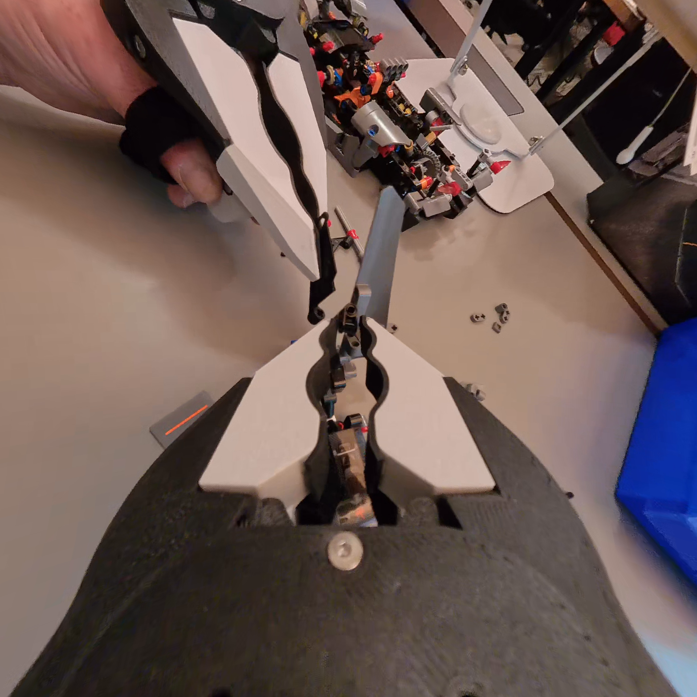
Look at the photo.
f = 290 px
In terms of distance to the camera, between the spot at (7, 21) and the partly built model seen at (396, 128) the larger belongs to the partly built model seen at (396, 128).
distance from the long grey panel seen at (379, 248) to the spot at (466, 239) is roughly 7.4 inches
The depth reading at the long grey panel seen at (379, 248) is 5.9 inches.
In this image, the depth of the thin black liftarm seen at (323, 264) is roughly 5.9 inches.
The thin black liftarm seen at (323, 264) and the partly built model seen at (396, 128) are 6.5 inches apart.
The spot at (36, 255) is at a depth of 6.3 inches.
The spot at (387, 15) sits 15.0 inches from the camera.
